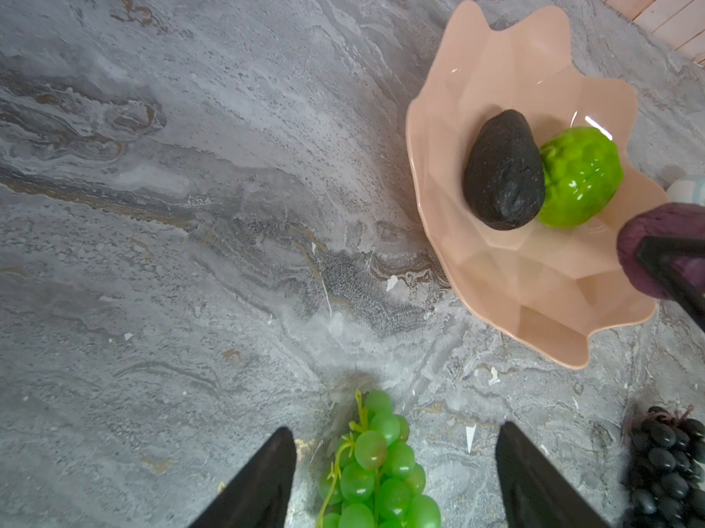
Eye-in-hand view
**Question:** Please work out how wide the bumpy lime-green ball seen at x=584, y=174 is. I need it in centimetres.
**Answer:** Maybe 5.9 cm.

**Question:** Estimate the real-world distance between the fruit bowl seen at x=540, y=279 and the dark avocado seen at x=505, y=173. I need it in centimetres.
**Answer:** The distance is about 10.2 cm.

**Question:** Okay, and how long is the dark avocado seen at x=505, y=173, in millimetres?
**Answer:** Roughly 80 mm.

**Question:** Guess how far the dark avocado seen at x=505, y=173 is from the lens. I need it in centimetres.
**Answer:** Roughly 20.3 cm from the viewpoint.

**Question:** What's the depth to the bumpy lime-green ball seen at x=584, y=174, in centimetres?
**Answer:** Estimated at 20.9 cm.

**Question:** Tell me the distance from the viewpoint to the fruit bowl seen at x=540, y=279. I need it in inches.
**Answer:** 10.2 in or so.

